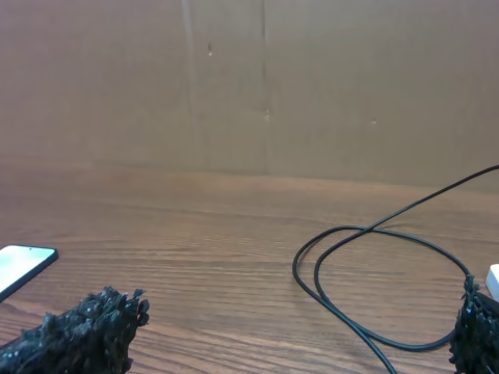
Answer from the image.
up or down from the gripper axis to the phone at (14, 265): down
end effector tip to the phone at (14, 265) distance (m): 0.447
